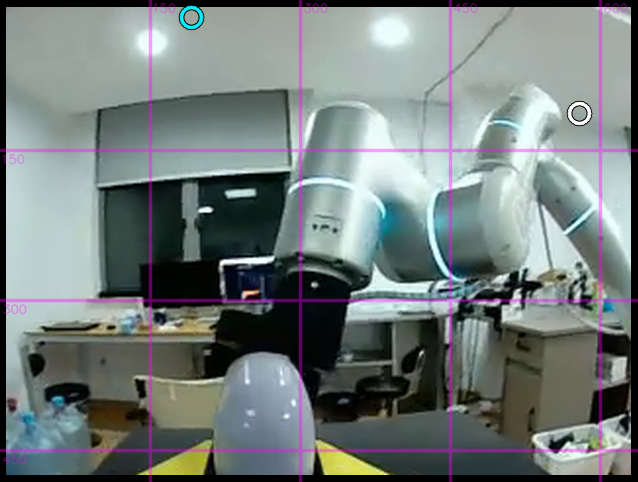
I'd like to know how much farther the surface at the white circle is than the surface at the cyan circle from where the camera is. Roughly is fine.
Seen from the camera, the surface at the white circle lies further off than the surface at the cyan circle by about 1.1 meters.
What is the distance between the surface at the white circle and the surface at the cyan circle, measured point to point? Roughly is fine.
Going straight from the surface at the white circle to the surface at the cyan circle covers 3.3 meters.
